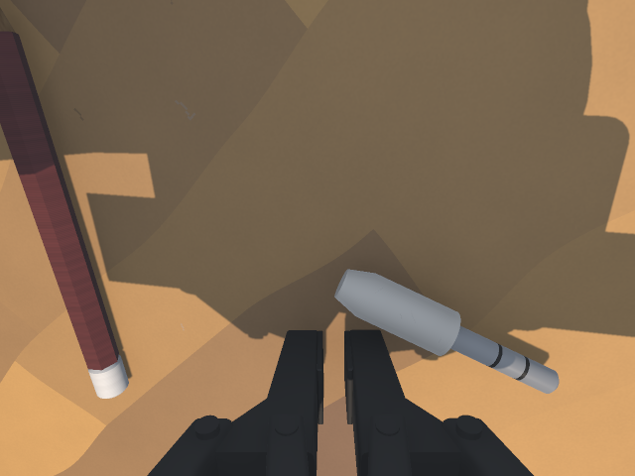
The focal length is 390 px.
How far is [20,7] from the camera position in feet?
0.308

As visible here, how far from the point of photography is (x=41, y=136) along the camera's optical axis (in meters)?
0.100

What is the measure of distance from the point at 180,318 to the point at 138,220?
0.108 feet

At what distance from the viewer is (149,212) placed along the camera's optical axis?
0.109m

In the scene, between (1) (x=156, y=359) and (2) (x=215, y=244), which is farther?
(1) (x=156, y=359)

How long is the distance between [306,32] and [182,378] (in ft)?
0.366

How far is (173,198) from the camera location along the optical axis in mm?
106

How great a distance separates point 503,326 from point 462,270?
0.020 m

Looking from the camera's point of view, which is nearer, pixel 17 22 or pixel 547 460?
pixel 17 22

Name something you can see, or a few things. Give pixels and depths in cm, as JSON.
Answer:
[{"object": "pencil", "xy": [56, 214], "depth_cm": 10.5}, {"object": "plug", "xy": [434, 326], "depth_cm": 9.4}]

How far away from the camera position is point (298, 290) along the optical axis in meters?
0.110

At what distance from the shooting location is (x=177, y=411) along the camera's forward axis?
138 millimetres

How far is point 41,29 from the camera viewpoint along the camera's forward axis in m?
0.095

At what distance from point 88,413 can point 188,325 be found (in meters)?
0.064

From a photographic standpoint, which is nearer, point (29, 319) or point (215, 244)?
point (215, 244)

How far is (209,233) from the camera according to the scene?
108mm

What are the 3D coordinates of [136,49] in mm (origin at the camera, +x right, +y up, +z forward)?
(-43, 45, 93)

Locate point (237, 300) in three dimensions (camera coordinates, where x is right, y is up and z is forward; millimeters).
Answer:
(-24, -19, 116)
